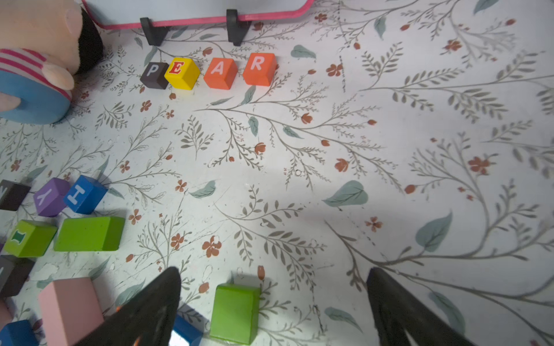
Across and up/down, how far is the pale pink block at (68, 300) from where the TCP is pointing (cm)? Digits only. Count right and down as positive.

-16.8, 7.1

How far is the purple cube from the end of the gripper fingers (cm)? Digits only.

27.3

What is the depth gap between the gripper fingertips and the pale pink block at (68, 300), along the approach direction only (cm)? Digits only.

3.2

